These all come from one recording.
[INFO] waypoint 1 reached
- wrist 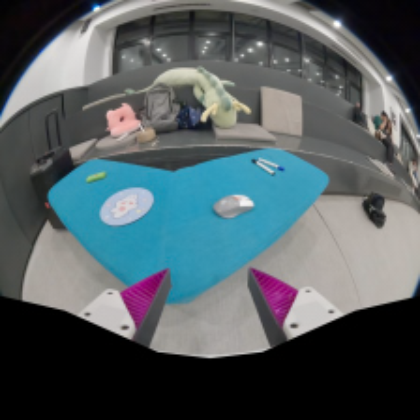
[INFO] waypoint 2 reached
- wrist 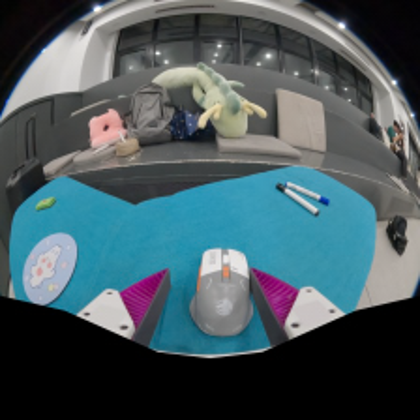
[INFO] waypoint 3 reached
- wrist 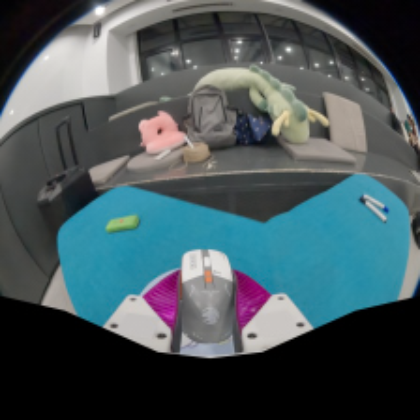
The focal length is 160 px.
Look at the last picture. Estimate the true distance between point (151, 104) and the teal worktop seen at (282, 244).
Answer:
132.7 centimeters
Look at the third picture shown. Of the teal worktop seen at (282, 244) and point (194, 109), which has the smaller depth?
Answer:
the teal worktop seen at (282, 244)
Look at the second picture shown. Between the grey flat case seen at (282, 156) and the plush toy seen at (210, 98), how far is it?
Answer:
50.8 centimeters
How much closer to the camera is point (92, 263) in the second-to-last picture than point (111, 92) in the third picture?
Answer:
112.8 centimeters
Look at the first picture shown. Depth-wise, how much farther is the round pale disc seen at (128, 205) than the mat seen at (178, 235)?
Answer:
8.5 centimeters
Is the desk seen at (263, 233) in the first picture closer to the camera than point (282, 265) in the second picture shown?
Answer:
no
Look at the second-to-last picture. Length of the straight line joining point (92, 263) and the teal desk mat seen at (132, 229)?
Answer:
10.4 centimeters
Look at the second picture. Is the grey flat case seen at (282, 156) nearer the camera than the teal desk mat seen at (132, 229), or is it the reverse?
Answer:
the teal desk mat
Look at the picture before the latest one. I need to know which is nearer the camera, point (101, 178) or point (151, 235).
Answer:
point (151, 235)
